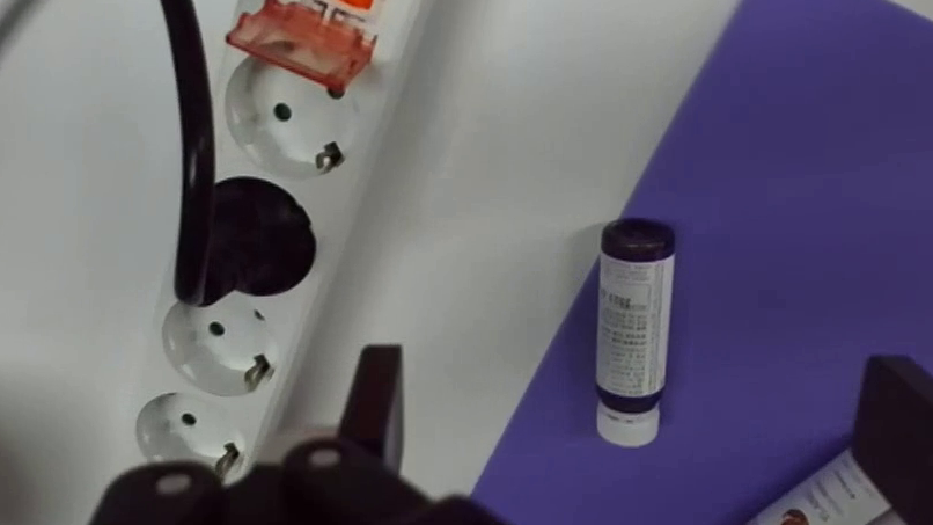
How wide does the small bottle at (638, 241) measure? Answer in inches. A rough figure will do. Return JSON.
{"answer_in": 1}
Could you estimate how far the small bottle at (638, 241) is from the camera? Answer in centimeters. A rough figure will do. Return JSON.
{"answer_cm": 27}
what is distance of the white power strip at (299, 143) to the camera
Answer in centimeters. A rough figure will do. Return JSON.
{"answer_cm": 27}
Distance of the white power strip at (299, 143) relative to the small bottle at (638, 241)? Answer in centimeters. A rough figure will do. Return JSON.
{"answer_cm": 11}
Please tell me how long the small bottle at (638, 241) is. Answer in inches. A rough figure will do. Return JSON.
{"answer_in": 3}
